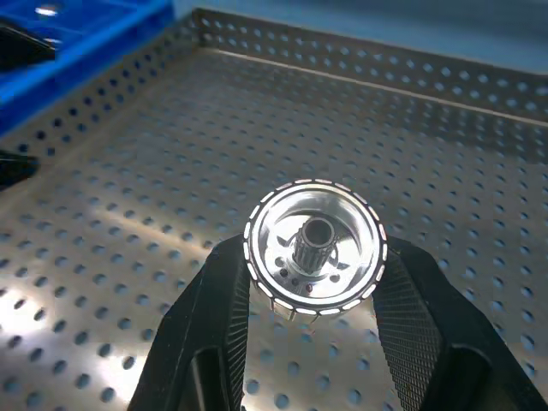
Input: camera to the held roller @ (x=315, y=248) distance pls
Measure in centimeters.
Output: around 8.1 cm
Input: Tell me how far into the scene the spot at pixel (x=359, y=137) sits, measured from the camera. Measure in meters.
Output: around 0.313 m
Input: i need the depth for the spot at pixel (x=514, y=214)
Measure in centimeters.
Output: around 25.7 cm
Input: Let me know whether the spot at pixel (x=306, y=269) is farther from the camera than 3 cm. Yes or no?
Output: yes
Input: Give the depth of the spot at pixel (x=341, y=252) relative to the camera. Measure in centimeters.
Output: around 8.9 cm
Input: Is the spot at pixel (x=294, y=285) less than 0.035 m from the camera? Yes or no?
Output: no
